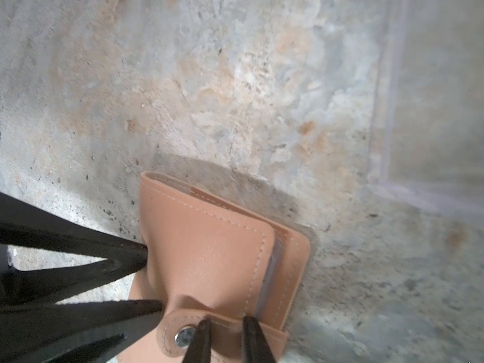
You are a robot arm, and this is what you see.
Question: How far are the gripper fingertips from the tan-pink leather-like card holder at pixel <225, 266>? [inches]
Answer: 0.9 in

